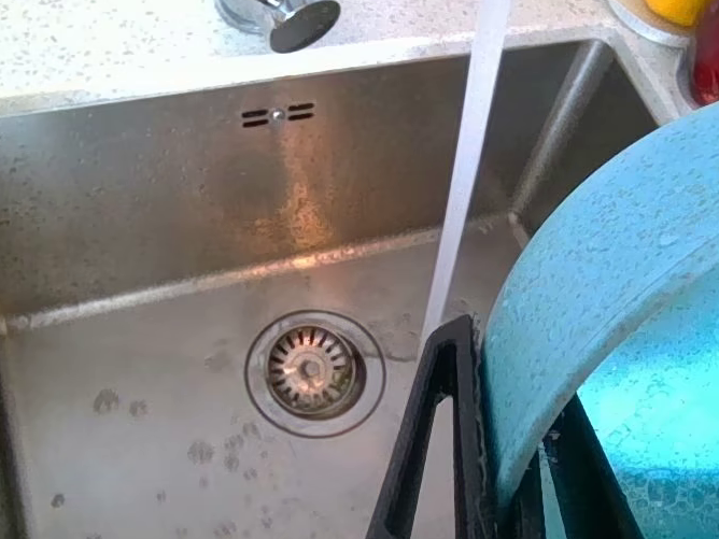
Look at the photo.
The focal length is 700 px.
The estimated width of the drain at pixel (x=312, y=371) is 4.8 in.
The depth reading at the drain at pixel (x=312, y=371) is 24.5 in.
